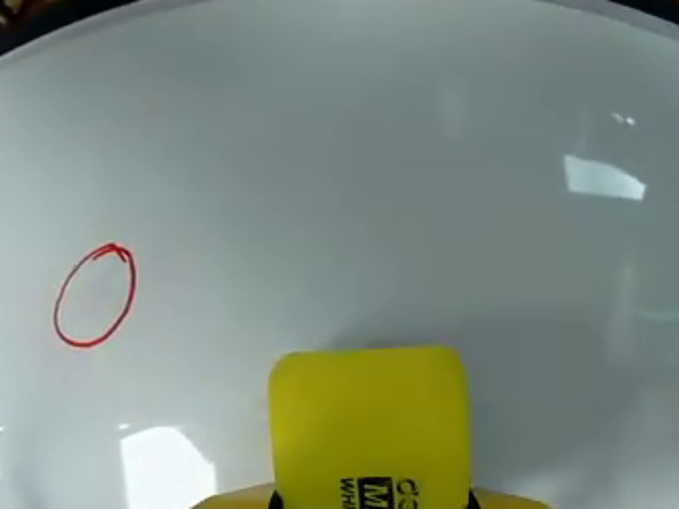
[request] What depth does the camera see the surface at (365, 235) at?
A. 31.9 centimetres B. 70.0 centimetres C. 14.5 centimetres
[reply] C
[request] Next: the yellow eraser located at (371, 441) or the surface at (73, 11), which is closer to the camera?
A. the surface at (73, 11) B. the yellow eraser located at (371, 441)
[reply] B
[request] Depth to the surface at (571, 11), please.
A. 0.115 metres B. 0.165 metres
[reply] B
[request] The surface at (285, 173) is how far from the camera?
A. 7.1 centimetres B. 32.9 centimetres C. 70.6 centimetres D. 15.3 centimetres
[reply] D
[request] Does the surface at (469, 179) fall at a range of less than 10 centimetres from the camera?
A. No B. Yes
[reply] A
